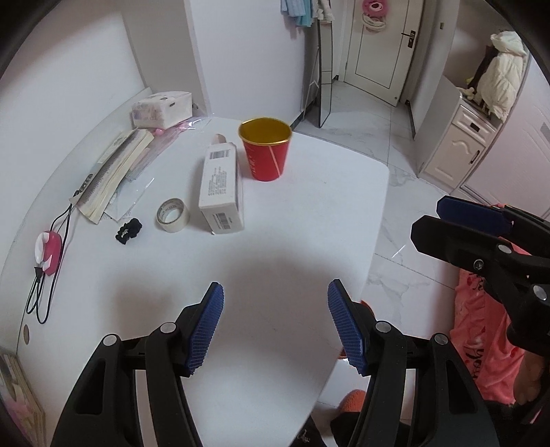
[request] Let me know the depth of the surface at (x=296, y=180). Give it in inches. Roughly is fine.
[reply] 12 inches
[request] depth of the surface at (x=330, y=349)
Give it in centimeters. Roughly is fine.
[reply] 20 centimeters
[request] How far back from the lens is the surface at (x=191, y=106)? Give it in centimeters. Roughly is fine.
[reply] 38 centimeters
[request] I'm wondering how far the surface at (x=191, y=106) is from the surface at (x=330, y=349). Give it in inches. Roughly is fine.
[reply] 20 inches
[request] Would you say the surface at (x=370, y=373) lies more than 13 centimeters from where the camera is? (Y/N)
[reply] N
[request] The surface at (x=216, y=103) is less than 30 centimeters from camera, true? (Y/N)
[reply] N
